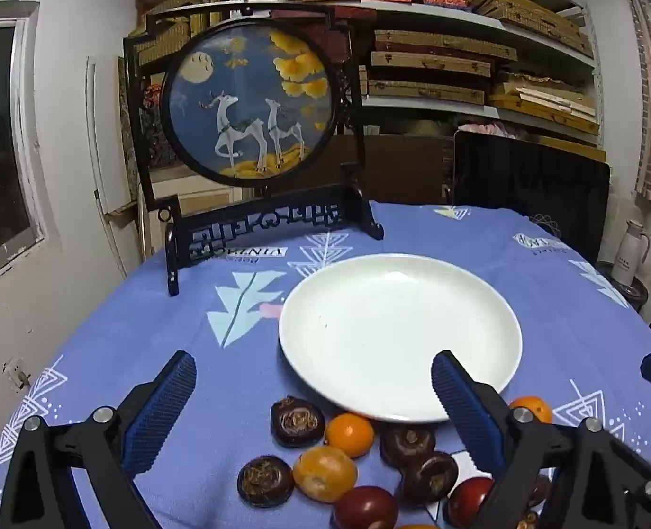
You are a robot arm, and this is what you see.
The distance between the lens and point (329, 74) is 434 millimetres.
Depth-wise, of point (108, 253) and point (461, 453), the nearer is point (461, 453).
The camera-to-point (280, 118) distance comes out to 438 millimetres.
